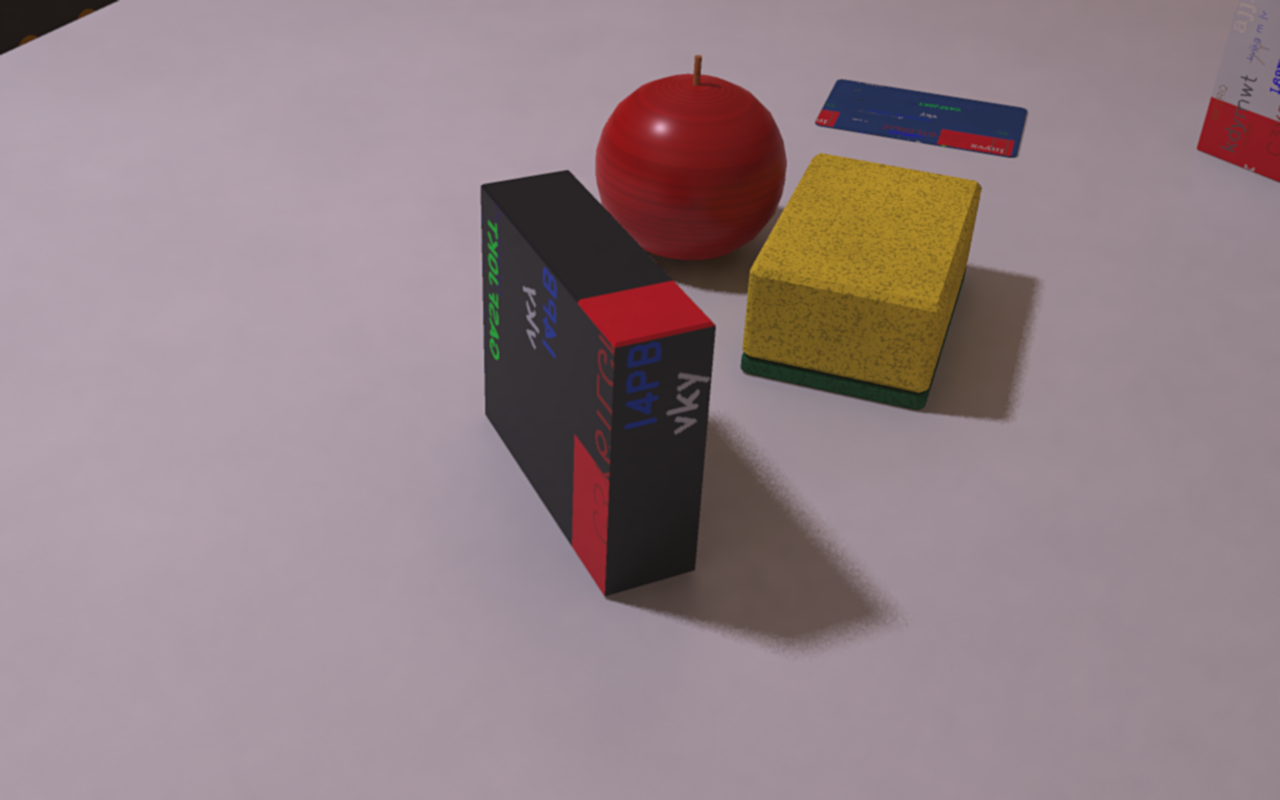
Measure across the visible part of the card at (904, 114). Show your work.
True span ≈ 8.5 cm
Opposite edges: (825, 102), (1021, 133)
Span in the image = √((1021 − 825)² + (133 − 102)²) = 198 px
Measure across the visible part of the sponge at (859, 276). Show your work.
True span ≈ 6.2 cm
Opposite edges: (759, 255), (957, 298)
Span in the image = √((957 − 759)² + (298 − 255)²) = 203 px
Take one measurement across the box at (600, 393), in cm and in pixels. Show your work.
True span ≈ 10.4 cm
Opposite edges: (596, 199), (605, 595)
Span in the image = √((605 − 596)² + (595 − 199)²) = 396 px
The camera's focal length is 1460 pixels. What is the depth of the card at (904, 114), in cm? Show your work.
Distance = focal length × true span / span in the image = 1460 × 8.5 / 198 = 62.7 cm
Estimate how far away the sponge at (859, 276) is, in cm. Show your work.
Distance = focal length × true span / span in the image = 1460 × 6.2 / 203 = 44.6 cm
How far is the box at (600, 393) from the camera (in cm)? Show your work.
Distance = focal length × true span / span in the image = 1460 × 10.4 / 396 = 38.3 cm
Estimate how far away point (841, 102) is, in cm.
64.7
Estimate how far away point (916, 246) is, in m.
0.461
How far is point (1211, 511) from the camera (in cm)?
41.9
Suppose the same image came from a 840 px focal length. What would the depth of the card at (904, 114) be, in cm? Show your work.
Distance = focal length × true span / span in the image = 840 × 8.5 / 198 = 36.1 cm
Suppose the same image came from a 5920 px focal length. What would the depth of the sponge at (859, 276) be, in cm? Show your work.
Distance = focal length × true span / span in the image = 5920 × 6.2 / 203 = 180.8 cm
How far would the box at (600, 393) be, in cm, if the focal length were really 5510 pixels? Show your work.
Distance = focal length × true span / span in the image = 5510 × 10.4 / 396 = 144.7 cm
